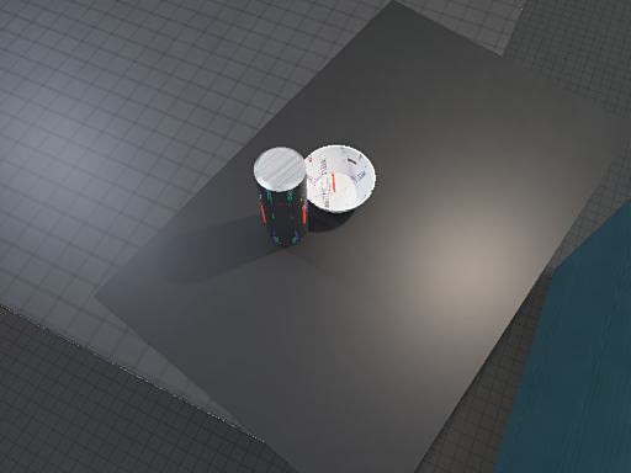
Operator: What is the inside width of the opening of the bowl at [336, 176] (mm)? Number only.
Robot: 89
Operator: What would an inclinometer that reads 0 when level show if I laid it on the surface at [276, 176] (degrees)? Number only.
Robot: 0
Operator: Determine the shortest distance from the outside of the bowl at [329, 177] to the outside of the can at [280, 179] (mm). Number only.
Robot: 5
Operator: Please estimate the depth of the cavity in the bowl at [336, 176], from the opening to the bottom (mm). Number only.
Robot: 35
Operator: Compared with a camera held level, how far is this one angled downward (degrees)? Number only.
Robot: 64
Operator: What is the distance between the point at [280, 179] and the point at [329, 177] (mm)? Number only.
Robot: 163
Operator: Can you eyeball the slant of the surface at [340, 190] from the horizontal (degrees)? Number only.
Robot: 0
